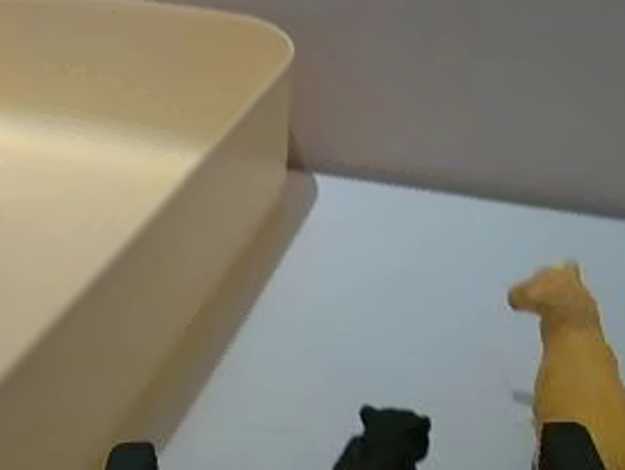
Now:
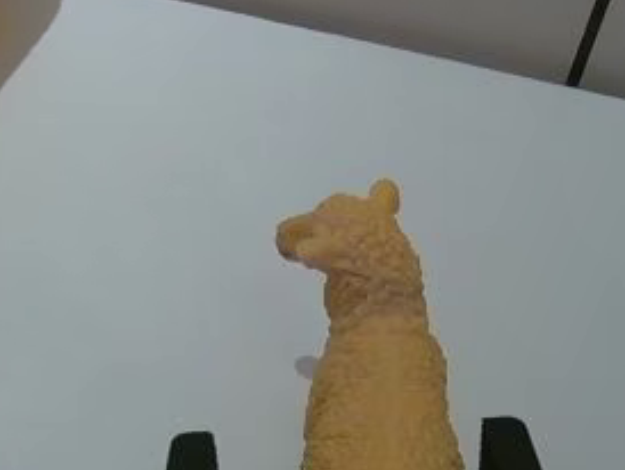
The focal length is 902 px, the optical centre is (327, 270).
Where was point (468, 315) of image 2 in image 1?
[623, 367]
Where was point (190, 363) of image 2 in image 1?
[445, 396]
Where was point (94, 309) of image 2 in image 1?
[378, 367]
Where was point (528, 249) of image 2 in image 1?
out of view
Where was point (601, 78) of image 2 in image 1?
out of view
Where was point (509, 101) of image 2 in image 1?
out of view
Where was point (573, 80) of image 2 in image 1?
out of view
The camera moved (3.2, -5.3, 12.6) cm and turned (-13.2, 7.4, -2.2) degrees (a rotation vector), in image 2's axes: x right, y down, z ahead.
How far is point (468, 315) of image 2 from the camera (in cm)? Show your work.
Same point in image 1: (623, 367)
Lens distortion: small
Corrected for the turn = (623, 367) rotated by (13.2, -7.4, 2.2) degrees = (498, 167)
Shift in y = 167 - 315 = -148 px
Pixels from centre = 167 - 270 = -103 px
Depth = (focal length * move down - pixels from centre * move ahead) / shift = (902 * (-5.3) - (-103) * 12.6) / (-148) = (-4780.6 - (-1297.8)) / (-148) = -3482.8 / (-148) = 23.5 cm
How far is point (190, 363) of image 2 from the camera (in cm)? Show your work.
Same point in image 1: (445, 396)
Lens distortion: small
Corrected for the turn = (445, 396) rotated by (13.2, -7.4, 2.2) degrees = (326, 189)
Shift in y = 189 - 363 = -174 px
Pixels from centre = 189 - 270 = -81 px
Depth = (focal length * move down - pixels from centre * move ahead) / shift = (902 * (-5.3) - (-81) * 12.6) / (-174) = (-4780.6 - (-1020.6)) / (-174) = -3760 / (-174) = 21.6 cm
